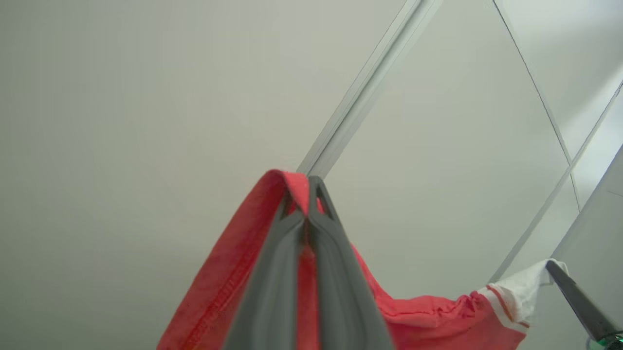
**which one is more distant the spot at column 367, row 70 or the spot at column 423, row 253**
The spot at column 423, row 253

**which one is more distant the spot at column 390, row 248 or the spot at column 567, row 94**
The spot at column 567, row 94

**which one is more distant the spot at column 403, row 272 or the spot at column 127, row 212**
The spot at column 403, row 272

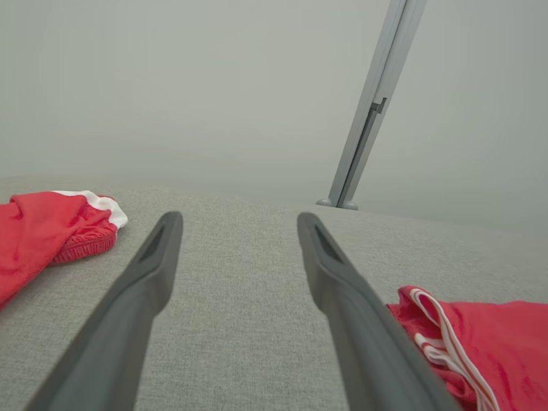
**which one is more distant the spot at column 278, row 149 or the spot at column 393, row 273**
The spot at column 278, row 149

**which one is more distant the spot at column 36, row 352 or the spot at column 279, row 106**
The spot at column 279, row 106

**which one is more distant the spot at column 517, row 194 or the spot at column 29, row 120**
The spot at column 517, row 194

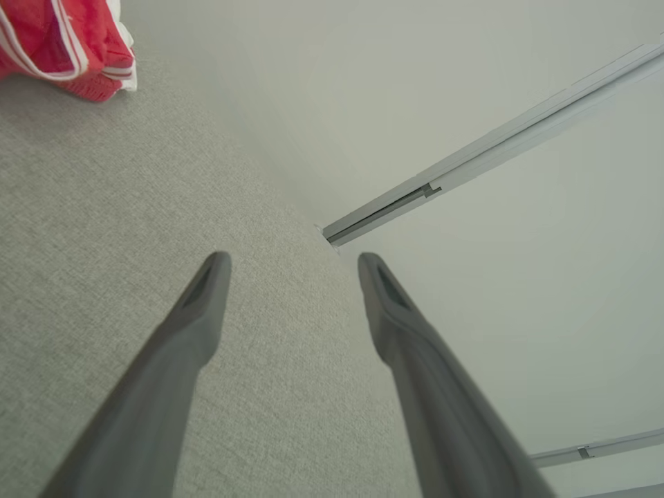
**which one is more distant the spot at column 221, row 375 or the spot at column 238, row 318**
The spot at column 238, row 318

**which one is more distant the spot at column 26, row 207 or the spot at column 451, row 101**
The spot at column 451, row 101

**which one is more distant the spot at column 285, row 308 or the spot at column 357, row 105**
The spot at column 357, row 105

